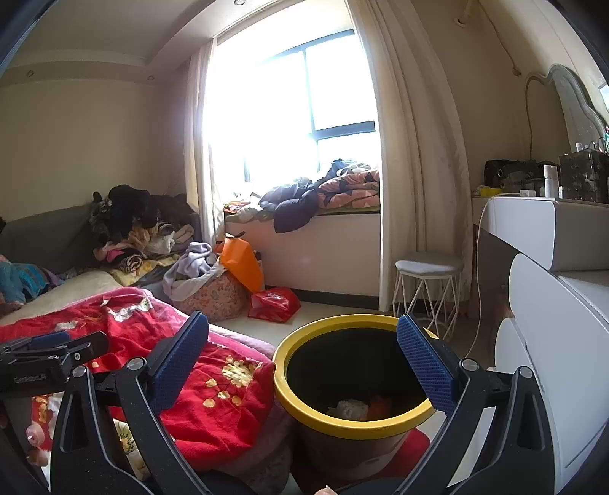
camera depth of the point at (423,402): 8.0 inches
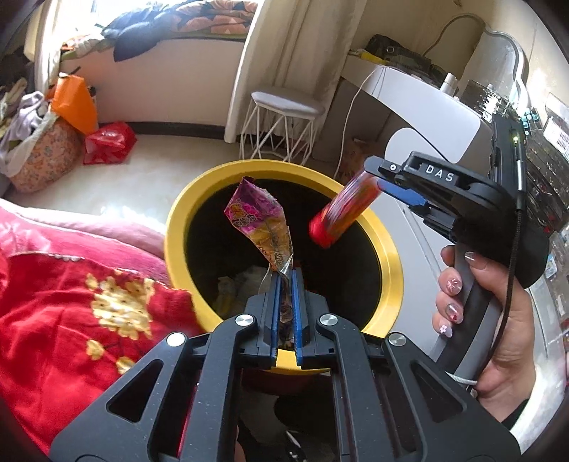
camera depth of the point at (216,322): 5.6 inches
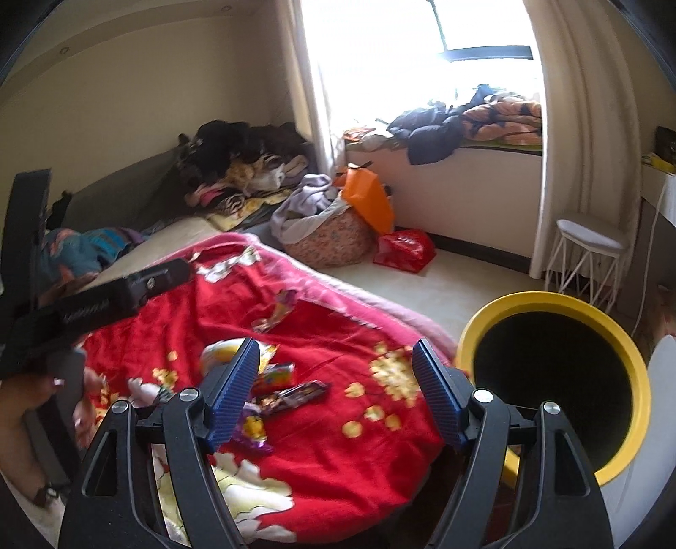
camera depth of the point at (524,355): 11.0 inches
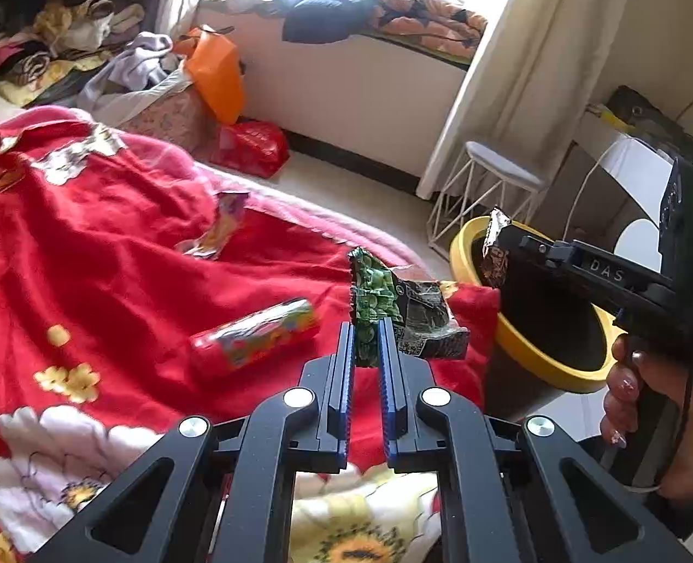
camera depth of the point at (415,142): 54.7 inches
